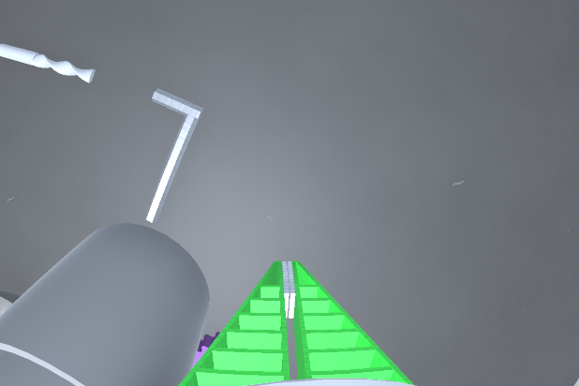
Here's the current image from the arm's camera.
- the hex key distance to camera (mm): 139
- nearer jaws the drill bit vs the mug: mug
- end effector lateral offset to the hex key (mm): left: 49
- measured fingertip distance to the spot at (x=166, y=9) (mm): 133
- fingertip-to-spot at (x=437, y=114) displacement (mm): right: 69, up: 77, forward: 8
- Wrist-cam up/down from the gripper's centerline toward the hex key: up
